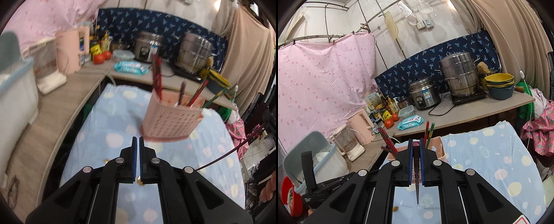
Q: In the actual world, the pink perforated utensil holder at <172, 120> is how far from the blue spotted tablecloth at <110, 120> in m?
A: 0.193 metres.
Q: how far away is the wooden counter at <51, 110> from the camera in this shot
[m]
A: 0.261 metres.
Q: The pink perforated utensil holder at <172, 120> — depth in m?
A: 0.261 metres.
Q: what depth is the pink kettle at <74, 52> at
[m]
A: 0.392 metres.
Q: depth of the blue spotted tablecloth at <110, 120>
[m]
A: 0.336 metres.
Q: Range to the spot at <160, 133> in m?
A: 0.294 metres.
